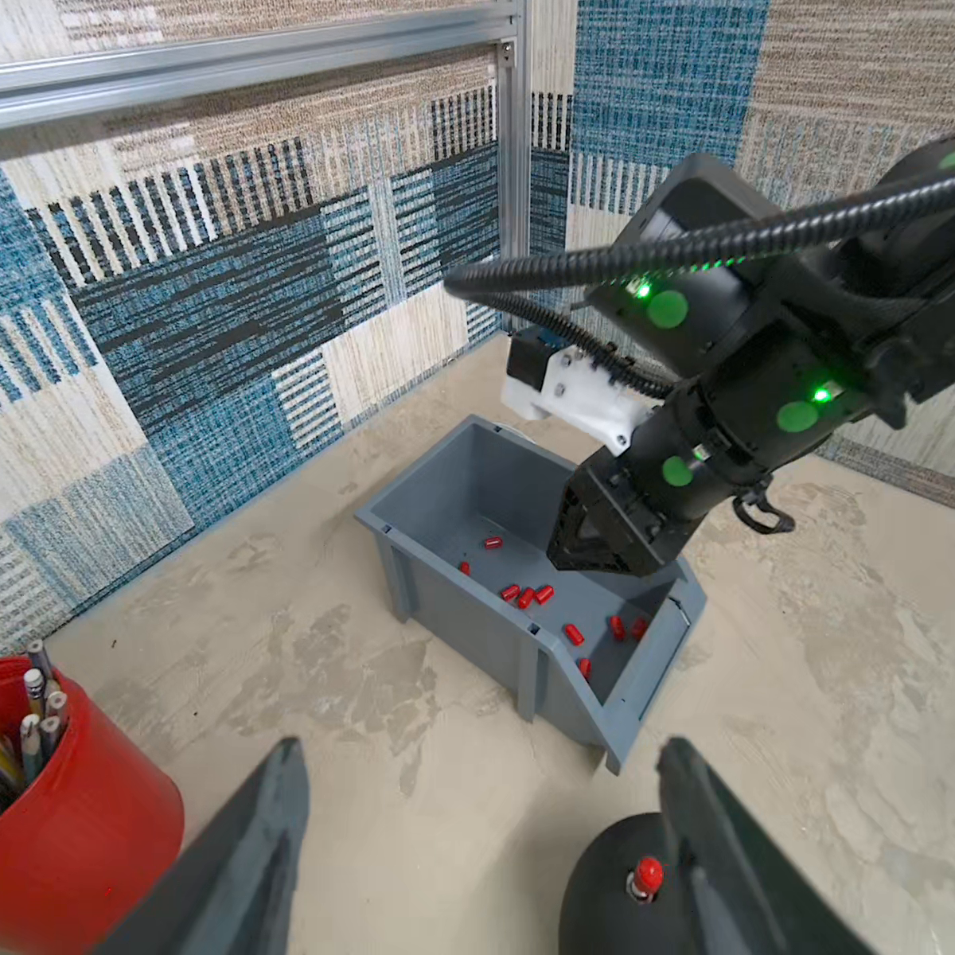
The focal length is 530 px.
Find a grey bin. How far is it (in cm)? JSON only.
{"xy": [483, 489], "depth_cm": 55.8}
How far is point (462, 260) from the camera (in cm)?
77.3
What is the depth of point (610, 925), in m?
0.25
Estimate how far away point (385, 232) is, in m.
0.65
